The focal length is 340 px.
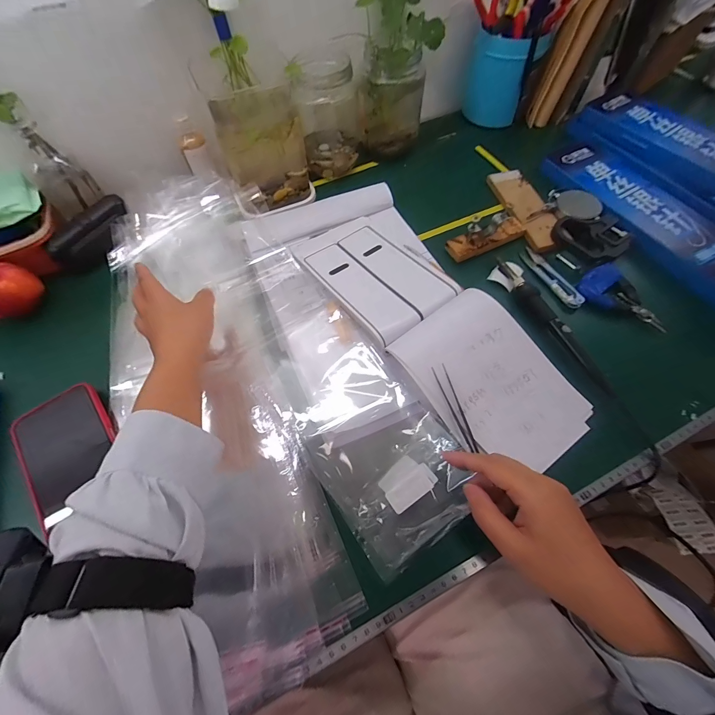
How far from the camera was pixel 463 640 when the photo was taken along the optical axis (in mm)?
330

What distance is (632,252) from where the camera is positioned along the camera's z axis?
1.444 feet

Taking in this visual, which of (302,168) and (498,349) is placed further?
(302,168)

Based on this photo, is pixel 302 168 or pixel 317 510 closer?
pixel 317 510

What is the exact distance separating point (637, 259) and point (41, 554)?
647 mm

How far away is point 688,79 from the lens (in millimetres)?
719

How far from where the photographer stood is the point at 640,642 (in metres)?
0.209

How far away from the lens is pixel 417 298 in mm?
379

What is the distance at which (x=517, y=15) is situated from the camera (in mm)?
483

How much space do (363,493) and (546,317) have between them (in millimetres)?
276

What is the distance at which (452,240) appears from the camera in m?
0.448

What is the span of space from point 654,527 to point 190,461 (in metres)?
0.892

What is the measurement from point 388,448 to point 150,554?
196 millimetres

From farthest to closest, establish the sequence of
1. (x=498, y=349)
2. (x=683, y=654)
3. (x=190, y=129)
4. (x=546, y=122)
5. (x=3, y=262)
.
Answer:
(x=546, y=122) > (x=190, y=129) > (x=3, y=262) > (x=498, y=349) > (x=683, y=654)

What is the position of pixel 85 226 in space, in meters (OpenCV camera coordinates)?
(-0.337, -0.162, 0.418)

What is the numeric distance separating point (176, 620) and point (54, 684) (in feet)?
0.172

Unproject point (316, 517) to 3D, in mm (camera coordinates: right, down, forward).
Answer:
(-36, 141, 296)

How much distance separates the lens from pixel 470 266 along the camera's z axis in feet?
1.448

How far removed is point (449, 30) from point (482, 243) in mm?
392

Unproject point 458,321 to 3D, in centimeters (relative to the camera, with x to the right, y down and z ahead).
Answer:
(10.4, -3.7, 34.9)

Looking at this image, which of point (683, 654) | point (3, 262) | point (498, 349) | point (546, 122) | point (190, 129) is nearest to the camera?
point (683, 654)

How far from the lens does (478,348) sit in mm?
338

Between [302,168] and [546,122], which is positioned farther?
[546,122]
